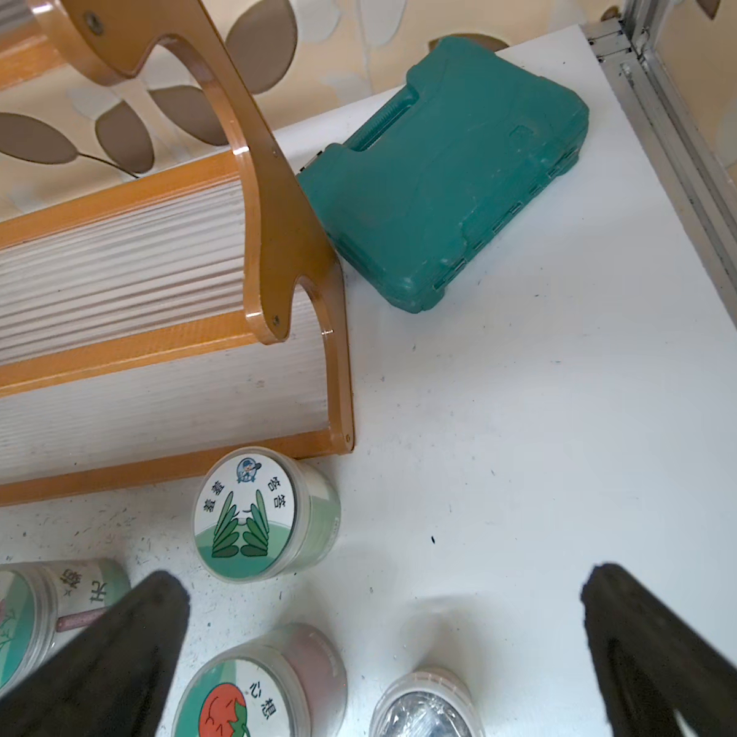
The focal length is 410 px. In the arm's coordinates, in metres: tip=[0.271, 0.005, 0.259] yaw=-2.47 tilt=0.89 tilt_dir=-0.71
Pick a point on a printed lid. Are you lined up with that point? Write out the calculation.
Printed lid: at (245, 505)
Going straight down, the gripper lands at: (452, 565)
Gap right in the image ≈ -0.134 m
Gap up in the image ≈ 0.036 m
Image right, in the arm's axes = (cos(yaw), sin(yaw)) = (cos(-2.47), sin(-2.47)) = (-0.783, -0.622)
Image up, in the arm's axes = (-sin(yaw), cos(yaw)) = (0.622, -0.783)
Move = gap right · image right + gap up · image up = -0.134 · (-0.783, -0.622) + 0.036 · (0.622, -0.783) = (0.127, 0.055) m
Goal = tip + move = (0.271, 0.005) + (0.127, 0.055) = (0.398, 0.060) m
Distance to move = √(0.127² + 0.055²) = 0.138 m
Lined up (within 0.02 m)? 0.138 ≥ 0.02, so no
